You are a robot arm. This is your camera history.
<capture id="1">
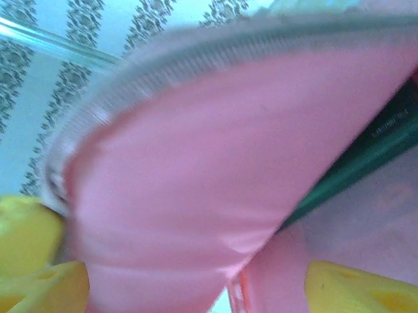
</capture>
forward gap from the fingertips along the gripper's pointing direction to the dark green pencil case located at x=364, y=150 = 10.3 centimeters
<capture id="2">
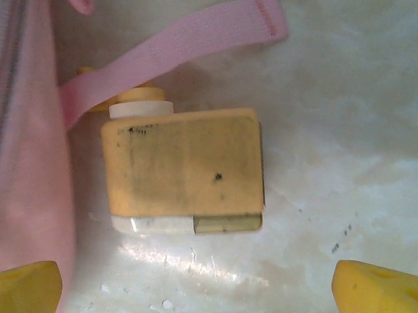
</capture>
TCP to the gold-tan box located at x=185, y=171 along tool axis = 5.2 centimeters
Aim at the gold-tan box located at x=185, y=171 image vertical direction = up
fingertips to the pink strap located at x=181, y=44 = 13.5 centimeters
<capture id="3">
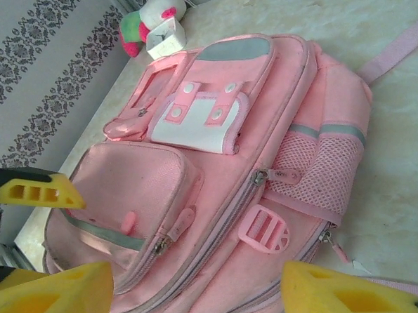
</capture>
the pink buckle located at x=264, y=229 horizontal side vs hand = right
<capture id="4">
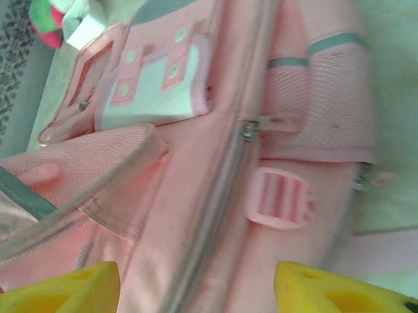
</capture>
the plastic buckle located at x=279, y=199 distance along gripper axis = 6.5 centimeters
